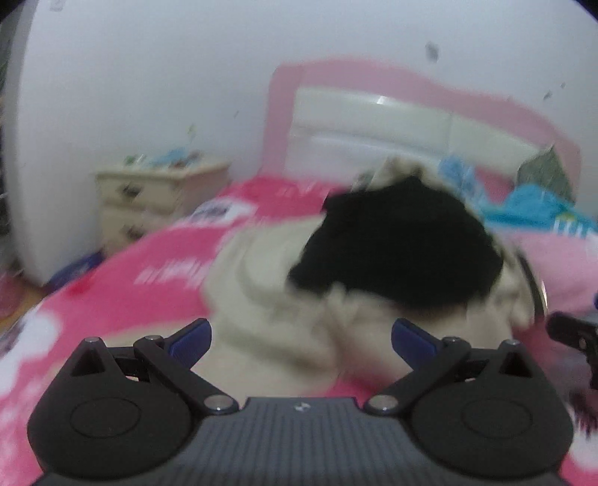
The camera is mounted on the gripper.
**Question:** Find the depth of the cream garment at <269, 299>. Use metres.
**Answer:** Roughly 0.341 m.

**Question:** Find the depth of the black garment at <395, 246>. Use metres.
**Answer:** Roughly 0.311 m.

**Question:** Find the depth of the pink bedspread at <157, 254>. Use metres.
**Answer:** Roughly 0.442 m.

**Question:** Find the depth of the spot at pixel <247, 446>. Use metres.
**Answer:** Roughly 0.047 m.

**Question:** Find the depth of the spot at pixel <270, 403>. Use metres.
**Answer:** Roughly 0.061 m.

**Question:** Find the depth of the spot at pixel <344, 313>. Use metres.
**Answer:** Roughly 0.289 m.

